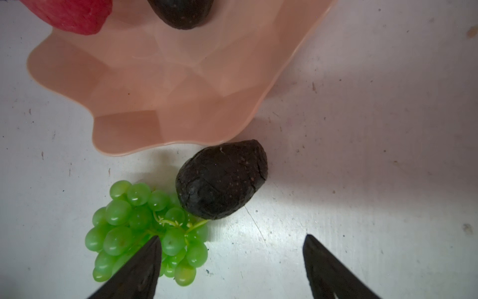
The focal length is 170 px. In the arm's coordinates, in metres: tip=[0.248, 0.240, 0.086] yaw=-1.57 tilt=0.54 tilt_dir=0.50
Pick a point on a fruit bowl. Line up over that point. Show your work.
Fruit bowl: at (166, 85)
Where the gripper would land: (248, 202)
Offset right in the image ~ -0.079 m
Offset up in the image ~ 0.110 m
Image right, in the arm's axes = (cos(yaw), sin(yaw)) = (cos(-1.57), sin(-1.57)) = (0.001, -1.000)
Image up, in the arm's axes = (-sin(yaw), cos(yaw)) = (1.000, 0.001)
Move = offset right * image right + offset up * image up = -0.079 * (0.001, -1.000) + 0.110 * (1.000, 0.001) = (0.110, 0.079) m
New position = tip + move = (0.248, 0.240) + (0.110, 0.079) = (0.358, 0.319) m
Length of the move = sqrt(0.110**2 + 0.079**2) = 0.135 m
Lined up before the move (within 0.02 m)? 0.135 >= 0.02, so no
